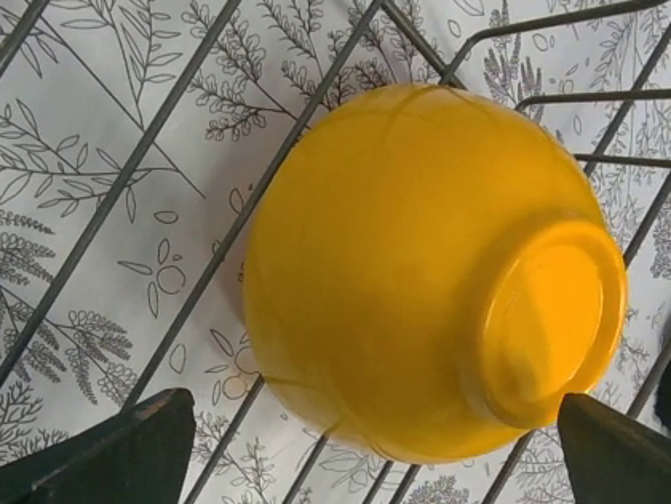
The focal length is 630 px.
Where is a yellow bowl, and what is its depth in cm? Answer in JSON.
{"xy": [436, 279], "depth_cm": 13.3}
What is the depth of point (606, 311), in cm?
15.8
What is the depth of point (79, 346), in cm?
16.7
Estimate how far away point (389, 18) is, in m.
0.19
